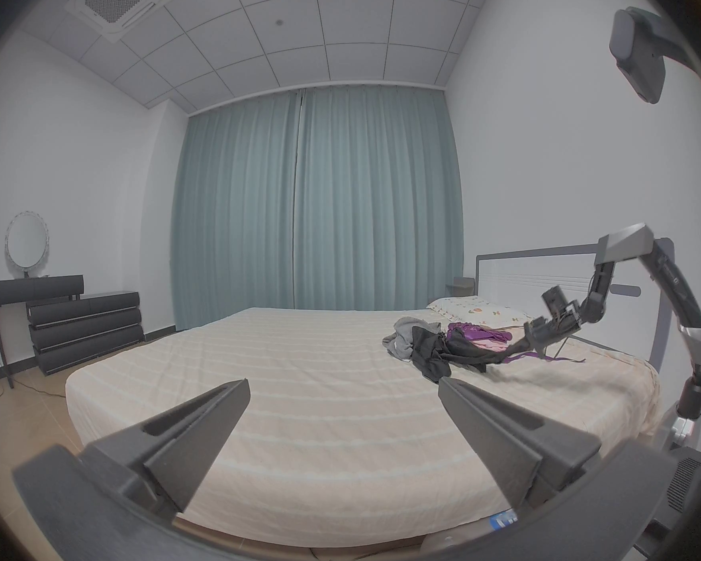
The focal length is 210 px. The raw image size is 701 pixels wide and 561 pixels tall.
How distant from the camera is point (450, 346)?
67.6cm

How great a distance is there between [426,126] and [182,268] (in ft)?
10.535

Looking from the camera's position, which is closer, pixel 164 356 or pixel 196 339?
pixel 164 356

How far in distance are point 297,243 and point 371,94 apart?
6.240ft

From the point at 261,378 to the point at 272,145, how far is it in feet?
7.500

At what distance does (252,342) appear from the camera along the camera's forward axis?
843 mm

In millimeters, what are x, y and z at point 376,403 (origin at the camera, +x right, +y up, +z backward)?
(65, -305, -465)

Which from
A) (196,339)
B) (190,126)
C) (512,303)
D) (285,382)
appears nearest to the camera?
(285,382)

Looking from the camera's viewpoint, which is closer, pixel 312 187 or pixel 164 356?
pixel 164 356

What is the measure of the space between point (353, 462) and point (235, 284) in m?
2.120

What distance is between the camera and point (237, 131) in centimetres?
190.4

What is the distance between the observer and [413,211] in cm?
191.5

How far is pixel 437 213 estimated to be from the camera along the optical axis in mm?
1917

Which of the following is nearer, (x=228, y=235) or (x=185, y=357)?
(x=185, y=357)

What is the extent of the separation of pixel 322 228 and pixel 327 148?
0.853 meters

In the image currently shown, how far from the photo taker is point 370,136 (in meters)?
1.877

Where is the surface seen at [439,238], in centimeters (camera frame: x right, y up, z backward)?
(88.5, 41.2, -193.4)

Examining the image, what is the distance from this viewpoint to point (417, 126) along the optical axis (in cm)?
185.5

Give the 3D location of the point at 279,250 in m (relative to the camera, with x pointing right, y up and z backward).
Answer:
(-0.706, 0.303, -1.963)

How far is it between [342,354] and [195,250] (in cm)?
222.3

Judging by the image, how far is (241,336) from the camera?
36.09 inches

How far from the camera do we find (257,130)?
1897 millimetres

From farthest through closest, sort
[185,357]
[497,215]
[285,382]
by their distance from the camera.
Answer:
1. [497,215]
2. [185,357]
3. [285,382]
